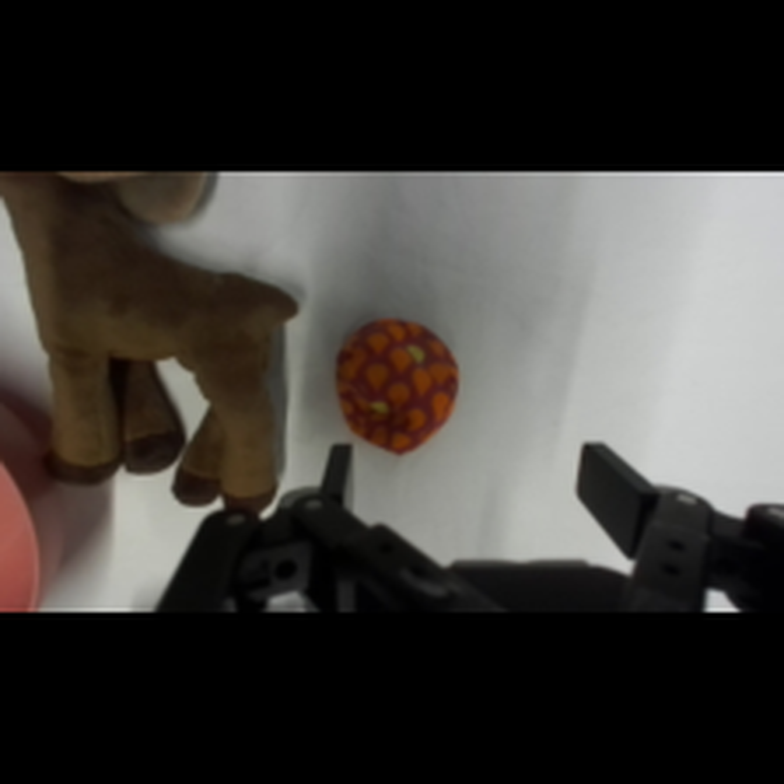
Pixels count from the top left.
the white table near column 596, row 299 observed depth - 252 millimetres
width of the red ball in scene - 58 millimetres
